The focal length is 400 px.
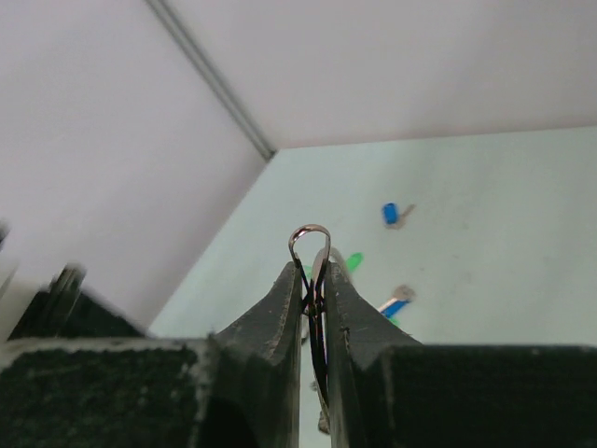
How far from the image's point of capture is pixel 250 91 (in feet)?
2.90

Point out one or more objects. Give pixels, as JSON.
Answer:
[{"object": "keyring", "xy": [310, 228]}]

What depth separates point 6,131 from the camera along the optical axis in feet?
2.16

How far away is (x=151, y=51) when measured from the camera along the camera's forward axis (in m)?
0.81

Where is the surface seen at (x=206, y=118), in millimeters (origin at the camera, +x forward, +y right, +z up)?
(909, -205, 237)

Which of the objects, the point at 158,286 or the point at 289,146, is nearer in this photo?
the point at 158,286

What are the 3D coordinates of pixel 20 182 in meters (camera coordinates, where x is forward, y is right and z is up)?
(0.678, -0.458, 0.069)

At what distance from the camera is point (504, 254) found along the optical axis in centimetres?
48.6

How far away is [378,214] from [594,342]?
34.6 cm

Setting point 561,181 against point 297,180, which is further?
point 297,180

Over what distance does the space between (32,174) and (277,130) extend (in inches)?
19.34

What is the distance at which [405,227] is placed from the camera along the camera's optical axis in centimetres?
60.3

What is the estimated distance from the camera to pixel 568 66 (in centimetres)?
50.8

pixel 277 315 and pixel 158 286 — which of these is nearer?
pixel 277 315

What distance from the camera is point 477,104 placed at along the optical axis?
61.8cm

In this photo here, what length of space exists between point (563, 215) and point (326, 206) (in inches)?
14.97

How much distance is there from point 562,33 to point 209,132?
27.04 inches

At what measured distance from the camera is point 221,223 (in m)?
0.96
